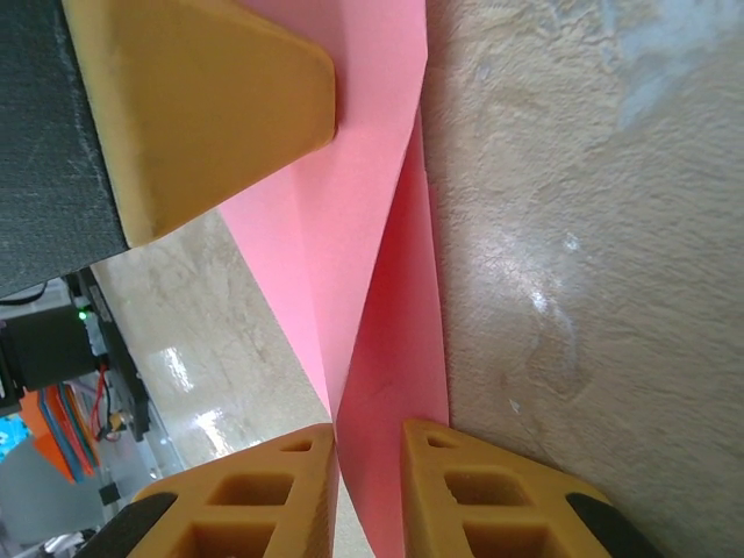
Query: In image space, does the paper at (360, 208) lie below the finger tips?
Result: No.
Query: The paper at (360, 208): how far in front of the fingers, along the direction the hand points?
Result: Around 1.4 centimeters.
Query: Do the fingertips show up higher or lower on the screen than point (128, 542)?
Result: Higher.
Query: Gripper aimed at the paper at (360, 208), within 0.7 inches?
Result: No.
